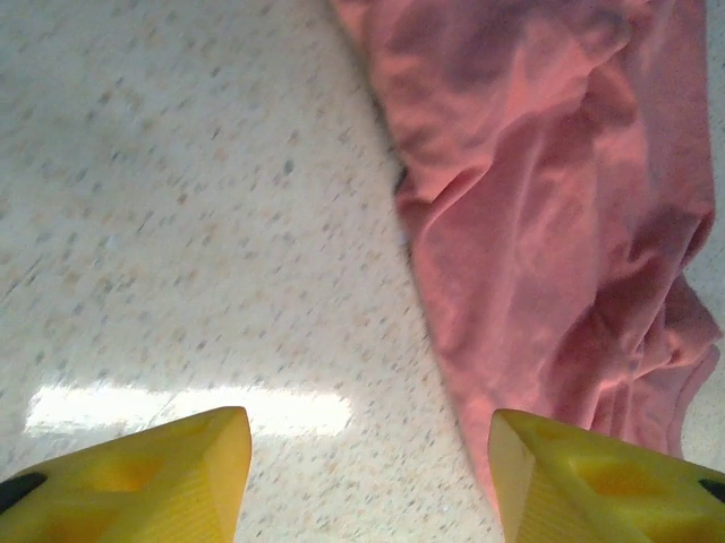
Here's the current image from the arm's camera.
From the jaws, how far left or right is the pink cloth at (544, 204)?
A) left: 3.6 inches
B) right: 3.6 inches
B)

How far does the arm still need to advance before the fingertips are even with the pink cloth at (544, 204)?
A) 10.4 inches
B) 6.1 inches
B)

